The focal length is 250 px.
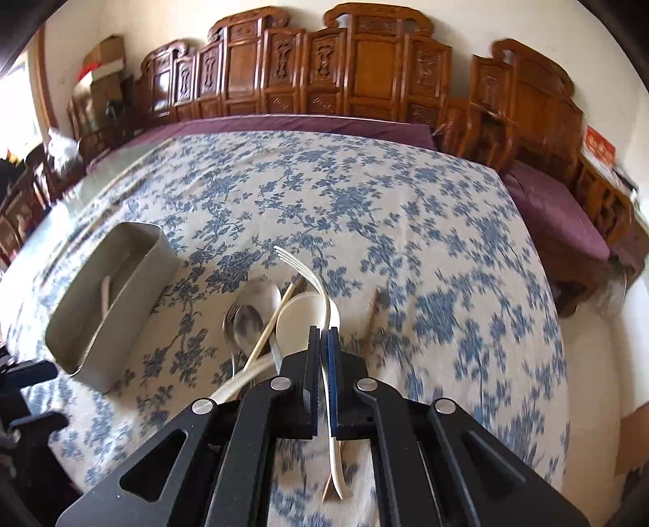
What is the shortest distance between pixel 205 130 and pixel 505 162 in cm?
126.2

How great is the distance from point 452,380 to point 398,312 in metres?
0.088

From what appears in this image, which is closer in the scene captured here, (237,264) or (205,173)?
(237,264)

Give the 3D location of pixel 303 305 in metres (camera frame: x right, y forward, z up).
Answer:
(-0.018, 0.233, -0.030)

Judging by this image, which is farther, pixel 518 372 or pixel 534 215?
pixel 534 215

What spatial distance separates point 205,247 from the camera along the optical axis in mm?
304

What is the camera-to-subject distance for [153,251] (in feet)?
0.755

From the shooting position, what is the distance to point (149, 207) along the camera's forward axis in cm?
37.7

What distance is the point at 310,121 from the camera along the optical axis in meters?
0.953

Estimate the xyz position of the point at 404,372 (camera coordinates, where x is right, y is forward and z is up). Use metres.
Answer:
(0.072, 0.203, -0.089)

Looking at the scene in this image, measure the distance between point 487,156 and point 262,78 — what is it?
1.139 m

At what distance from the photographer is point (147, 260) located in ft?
0.733

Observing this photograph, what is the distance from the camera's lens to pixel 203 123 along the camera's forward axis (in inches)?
43.07

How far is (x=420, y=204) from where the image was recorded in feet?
1.181

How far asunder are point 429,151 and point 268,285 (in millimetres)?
505

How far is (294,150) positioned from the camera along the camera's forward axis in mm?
487

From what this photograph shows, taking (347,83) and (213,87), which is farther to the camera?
(213,87)

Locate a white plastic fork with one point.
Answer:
(310,275)
